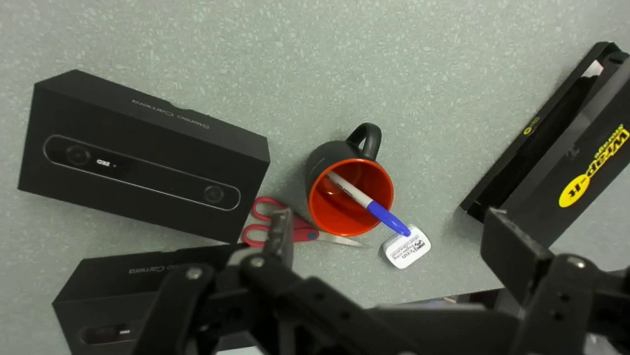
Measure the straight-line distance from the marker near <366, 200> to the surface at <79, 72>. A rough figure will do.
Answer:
~31 centimetres
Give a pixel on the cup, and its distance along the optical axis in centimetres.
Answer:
<315, 165>, 38 centimetres
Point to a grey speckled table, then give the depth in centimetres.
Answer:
<221, 45>, 36 centimetres
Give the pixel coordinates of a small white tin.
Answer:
<407, 248>
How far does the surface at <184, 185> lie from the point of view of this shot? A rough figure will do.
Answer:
~34 centimetres
